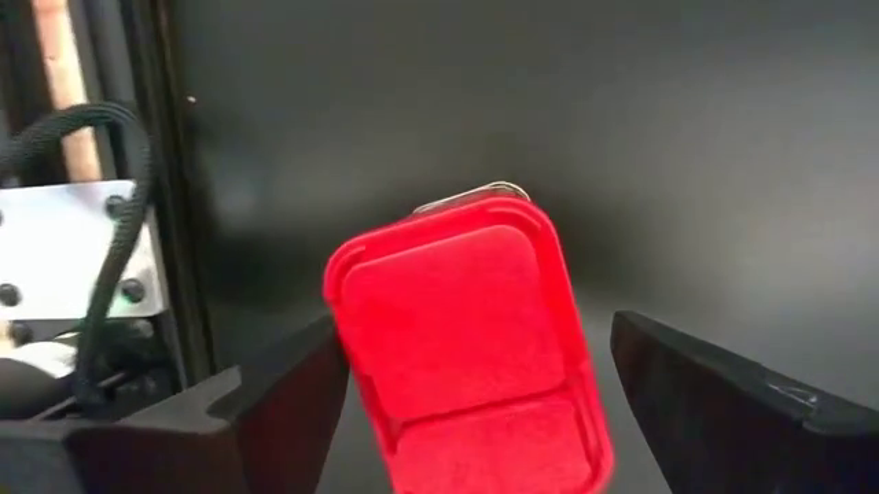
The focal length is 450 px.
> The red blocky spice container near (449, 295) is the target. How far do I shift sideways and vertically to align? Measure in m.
Left: 0.009 meters, up: 0.018 meters.
